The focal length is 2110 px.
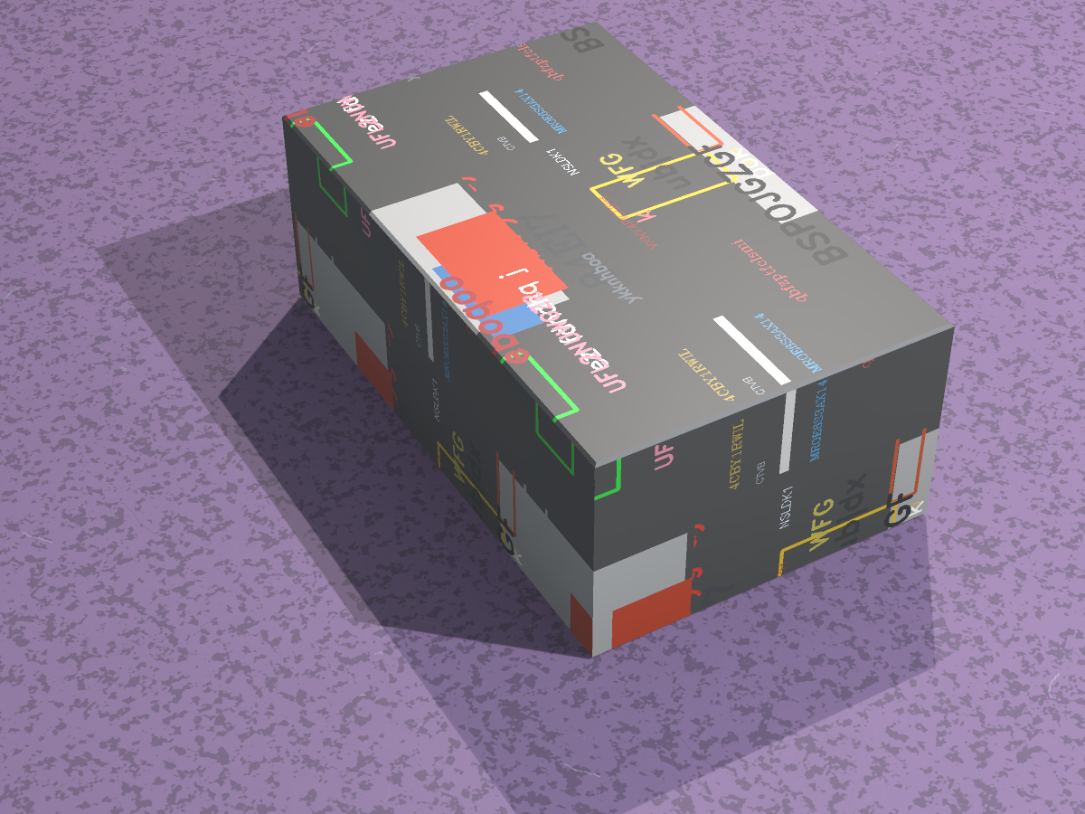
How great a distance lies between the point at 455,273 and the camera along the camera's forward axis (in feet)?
1.717

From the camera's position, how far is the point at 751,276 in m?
0.522

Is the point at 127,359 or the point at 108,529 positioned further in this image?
the point at 127,359

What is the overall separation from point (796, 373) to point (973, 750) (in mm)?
96

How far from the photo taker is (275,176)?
26.29 inches

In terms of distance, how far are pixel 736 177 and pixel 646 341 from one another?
73mm

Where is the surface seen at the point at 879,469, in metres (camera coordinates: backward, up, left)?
(-0.526, -0.016, -0.084)

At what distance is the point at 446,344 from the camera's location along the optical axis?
0.526 m

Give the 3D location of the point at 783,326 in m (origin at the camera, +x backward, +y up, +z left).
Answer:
(-0.507, 0.019, -0.058)

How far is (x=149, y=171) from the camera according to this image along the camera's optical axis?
67.0cm

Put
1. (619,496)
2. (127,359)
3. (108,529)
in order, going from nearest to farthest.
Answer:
(619,496), (108,529), (127,359)

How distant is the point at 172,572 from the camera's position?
53.3 centimetres

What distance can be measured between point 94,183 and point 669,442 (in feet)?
0.870

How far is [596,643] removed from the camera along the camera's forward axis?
1.663 ft

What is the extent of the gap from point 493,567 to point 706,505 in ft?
0.213

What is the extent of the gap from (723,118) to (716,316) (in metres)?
0.197

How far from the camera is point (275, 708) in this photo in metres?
0.498

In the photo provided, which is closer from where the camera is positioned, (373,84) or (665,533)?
(665,533)

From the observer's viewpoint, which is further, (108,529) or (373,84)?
(373,84)

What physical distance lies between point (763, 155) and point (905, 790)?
0.259 meters

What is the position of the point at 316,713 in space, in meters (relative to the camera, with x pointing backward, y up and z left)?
(-0.497, -0.072, 0.053)

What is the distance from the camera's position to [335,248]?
0.577 metres

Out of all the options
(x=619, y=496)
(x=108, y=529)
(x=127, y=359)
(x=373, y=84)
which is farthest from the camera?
(x=373, y=84)
